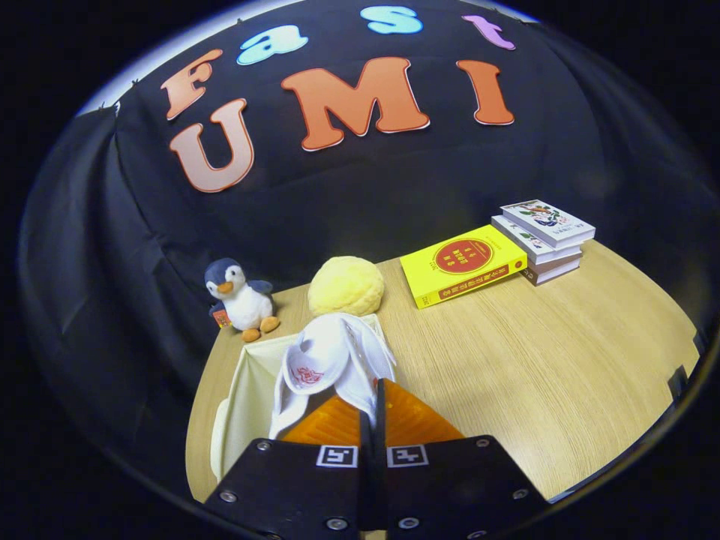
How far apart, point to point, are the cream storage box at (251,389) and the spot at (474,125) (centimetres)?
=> The distance of the cream storage box at (251,389) from the spot at (474,125) is about 87.2cm.
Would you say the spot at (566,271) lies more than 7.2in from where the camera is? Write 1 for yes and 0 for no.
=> 1
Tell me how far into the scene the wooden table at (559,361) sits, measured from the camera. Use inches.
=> Along the camera's viewing axis, the wooden table at (559,361) is 10.6in out.
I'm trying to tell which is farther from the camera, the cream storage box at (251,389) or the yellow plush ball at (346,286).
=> Depth comparison of the cream storage box at (251,389) and the yellow plush ball at (346,286): the farther is the yellow plush ball.
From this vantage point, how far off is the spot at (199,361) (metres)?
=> From where the picture was taken, the spot at (199,361) is about 0.809m away.
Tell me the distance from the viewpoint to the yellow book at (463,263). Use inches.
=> The yellow book at (463,263) has a depth from the camera of 19.4in.
